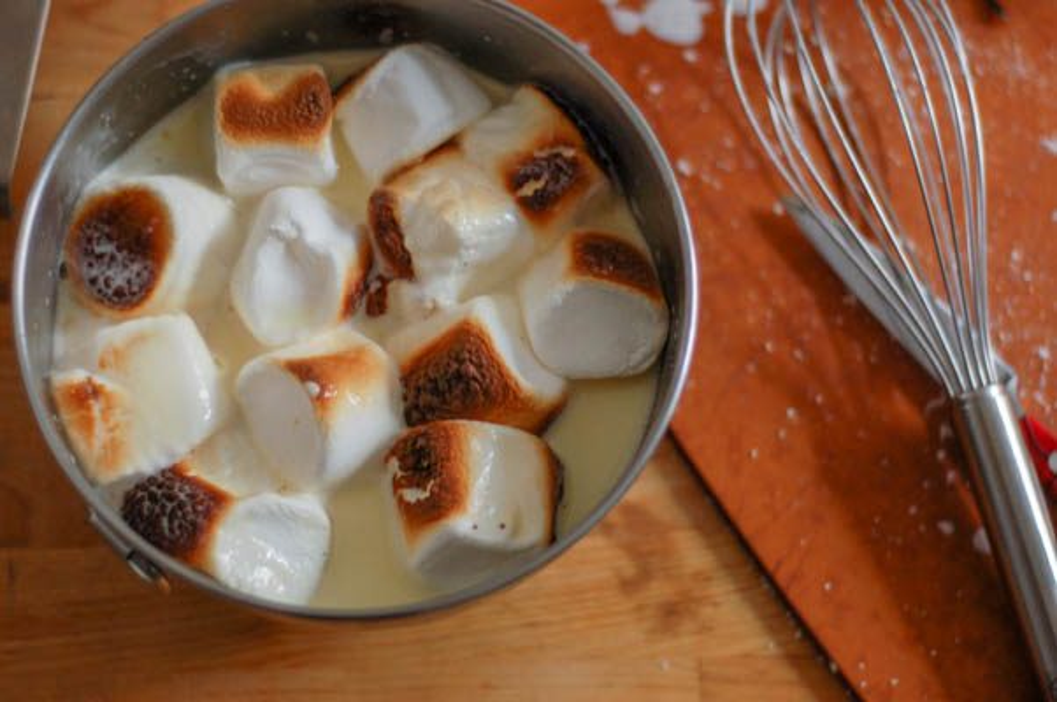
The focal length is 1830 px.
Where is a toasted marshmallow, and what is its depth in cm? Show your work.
Pixel: (234, 534)
Edge pixels: (125, 495), (325, 564)
Size in the image = √((325 - 125)² + (564 - 495)²) = 212 px
Actual size ≈ 4.8 cm
Depth = focal length × actual size / size in the image = 1830 × 4.8 / 212 = 41.4 cm
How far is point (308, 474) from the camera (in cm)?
42.2
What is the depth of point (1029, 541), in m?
0.460
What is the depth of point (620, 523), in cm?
47.2
